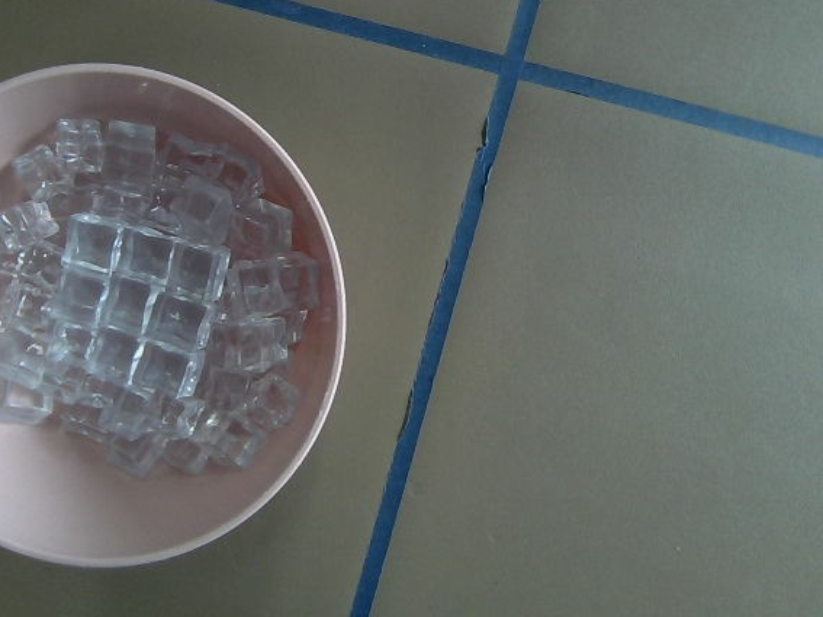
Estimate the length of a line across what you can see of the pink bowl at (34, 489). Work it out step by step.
True size: about 20.1 cm
Edges: (119, 66), (119, 565)
Size in pixels = 565 - 66 = 499 px
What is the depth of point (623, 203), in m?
0.351
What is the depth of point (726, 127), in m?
0.348
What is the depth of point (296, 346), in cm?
31.8
